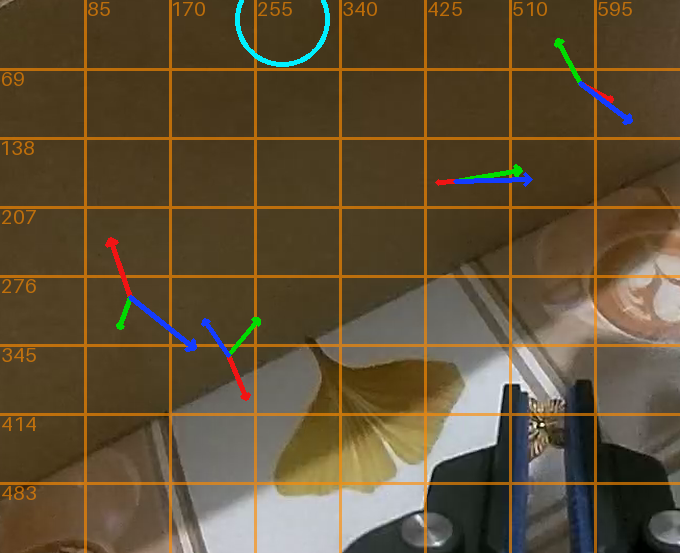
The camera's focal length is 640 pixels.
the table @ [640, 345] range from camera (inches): 5.8
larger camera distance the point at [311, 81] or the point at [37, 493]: point at [37, 493]
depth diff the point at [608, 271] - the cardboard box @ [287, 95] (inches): 1.9
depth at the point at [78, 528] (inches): 5.9
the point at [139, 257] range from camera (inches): 5.1
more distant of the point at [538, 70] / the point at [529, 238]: point at [529, 238]
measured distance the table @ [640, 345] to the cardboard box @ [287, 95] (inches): 4.1
